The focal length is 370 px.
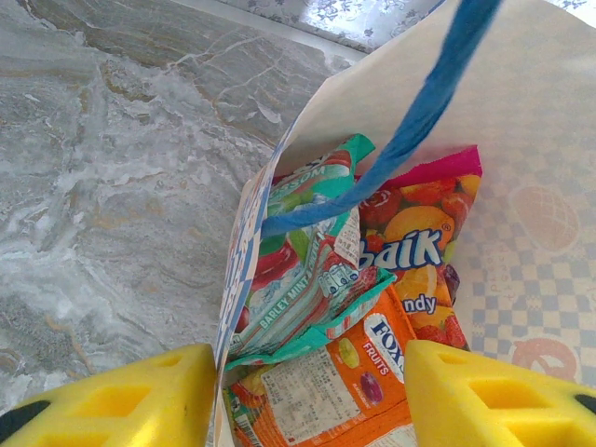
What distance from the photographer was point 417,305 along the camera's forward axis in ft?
0.74

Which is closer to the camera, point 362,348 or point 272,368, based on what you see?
point 362,348

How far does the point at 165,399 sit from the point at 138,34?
0.39 metres

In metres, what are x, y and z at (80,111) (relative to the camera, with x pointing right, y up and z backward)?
(-0.200, 0.102, -0.326)

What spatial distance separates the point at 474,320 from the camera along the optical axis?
319 millimetres

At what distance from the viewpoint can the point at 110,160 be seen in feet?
1.07

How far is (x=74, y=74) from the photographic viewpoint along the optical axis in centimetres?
33.0

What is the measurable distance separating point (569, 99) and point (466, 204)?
93mm

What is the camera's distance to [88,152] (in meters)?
0.32

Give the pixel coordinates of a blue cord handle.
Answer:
[410,120]

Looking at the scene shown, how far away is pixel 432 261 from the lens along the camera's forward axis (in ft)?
0.74

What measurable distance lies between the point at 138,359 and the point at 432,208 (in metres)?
0.27

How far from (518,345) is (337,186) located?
197 millimetres

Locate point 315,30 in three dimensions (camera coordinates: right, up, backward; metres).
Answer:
(0.016, 0.239, -0.447)

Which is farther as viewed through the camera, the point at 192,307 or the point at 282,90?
the point at 282,90

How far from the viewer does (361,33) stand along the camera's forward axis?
1.480ft

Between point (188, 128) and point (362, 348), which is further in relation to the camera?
point (188, 128)

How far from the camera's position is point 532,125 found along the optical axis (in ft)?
0.70
